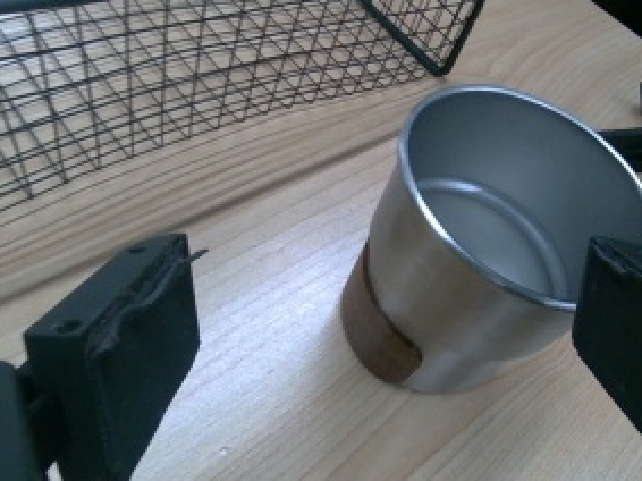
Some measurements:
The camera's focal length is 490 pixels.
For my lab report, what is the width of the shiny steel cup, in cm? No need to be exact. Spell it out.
six centimetres
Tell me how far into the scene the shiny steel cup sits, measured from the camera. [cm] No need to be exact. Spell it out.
eighteen centimetres
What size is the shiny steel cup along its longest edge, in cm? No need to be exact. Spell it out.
eleven centimetres
